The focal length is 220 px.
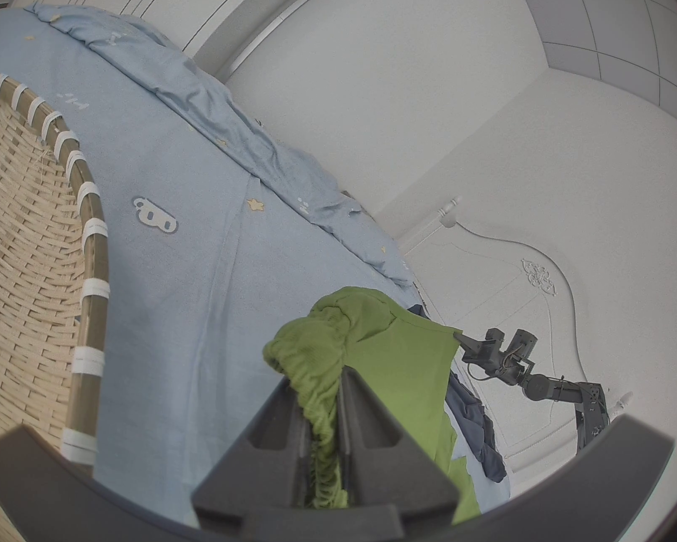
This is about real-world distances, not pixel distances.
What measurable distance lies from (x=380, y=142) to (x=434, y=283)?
3.510 ft

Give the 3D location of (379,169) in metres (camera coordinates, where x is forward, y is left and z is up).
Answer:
(1.586, -0.333, 0.791)

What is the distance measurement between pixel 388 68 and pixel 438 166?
0.86 m

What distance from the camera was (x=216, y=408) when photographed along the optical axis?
4.62 inches

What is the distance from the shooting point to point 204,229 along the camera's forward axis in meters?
0.21

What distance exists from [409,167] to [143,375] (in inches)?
75.26

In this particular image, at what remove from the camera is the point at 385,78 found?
1.12m

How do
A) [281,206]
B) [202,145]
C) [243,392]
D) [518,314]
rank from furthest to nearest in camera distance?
[518,314] > [281,206] > [202,145] > [243,392]

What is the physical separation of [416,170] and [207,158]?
1744mm

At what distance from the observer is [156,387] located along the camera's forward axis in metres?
0.09

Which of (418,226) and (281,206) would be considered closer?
(281,206)

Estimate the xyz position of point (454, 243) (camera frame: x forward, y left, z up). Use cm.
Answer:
(118.9, -68.3, 15.2)

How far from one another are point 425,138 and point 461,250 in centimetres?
98.0

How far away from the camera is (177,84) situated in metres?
0.27

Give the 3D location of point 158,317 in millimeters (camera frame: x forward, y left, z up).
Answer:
(120, 123, -35)

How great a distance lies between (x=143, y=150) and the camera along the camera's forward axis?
178 millimetres

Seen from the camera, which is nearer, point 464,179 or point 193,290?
point 193,290

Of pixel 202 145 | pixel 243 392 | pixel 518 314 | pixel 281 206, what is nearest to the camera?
pixel 243 392

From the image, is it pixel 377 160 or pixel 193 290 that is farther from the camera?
pixel 377 160

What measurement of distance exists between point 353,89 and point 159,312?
1.59 m

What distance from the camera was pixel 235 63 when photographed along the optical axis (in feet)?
2.76

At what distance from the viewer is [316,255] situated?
1.345ft

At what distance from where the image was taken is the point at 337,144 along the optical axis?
4.514ft
